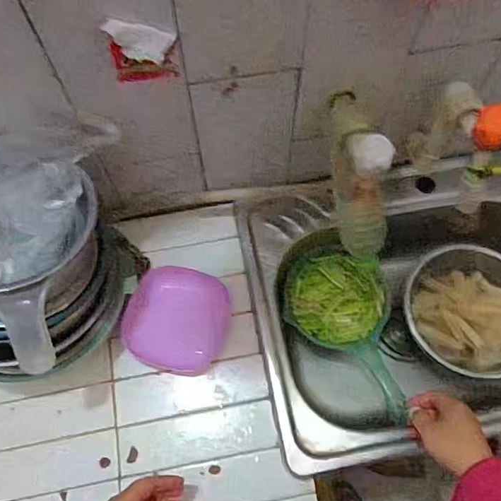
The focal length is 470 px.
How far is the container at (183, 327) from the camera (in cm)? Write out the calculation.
Edges: (121, 318), (230, 318)
Real size ≈ 15.2 cm
Size in pixels = 230 − 121 = 109 px
Depth = focal length × real size ÷ size in pixels = 470 × 15.2 ÷ 109 = 65.5 cm
